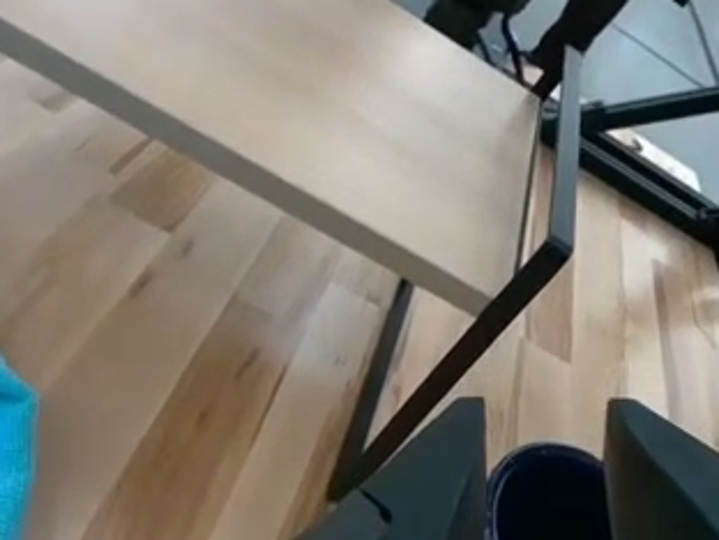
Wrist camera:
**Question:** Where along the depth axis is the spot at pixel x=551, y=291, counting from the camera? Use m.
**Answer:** 0.562

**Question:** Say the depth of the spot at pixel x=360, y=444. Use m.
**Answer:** 0.380

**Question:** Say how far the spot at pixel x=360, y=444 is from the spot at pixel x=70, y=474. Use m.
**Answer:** 0.132

